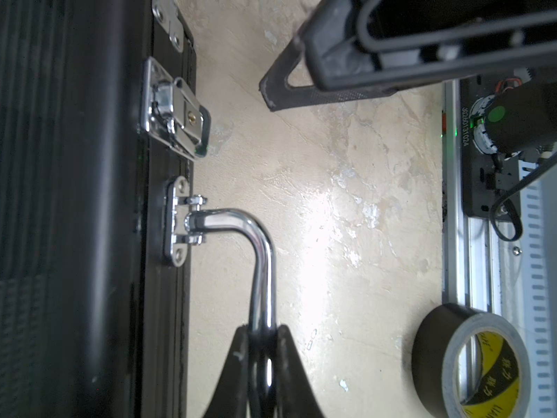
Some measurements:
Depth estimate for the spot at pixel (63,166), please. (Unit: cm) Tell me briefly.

Around 6.5 cm.

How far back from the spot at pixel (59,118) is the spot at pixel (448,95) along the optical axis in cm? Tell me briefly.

Something like 21.1 cm.

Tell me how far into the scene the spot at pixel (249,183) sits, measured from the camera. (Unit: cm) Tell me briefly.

About 20.8 cm from the camera.

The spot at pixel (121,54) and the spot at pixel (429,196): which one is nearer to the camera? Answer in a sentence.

I'd say the spot at pixel (121,54).

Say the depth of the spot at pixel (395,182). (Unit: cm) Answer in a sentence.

That's 25.0 cm.

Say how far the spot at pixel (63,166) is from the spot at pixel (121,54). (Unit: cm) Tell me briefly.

roughly 3.9 cm

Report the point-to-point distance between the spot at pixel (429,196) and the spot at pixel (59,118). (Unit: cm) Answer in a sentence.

It's about 29.9 cm.

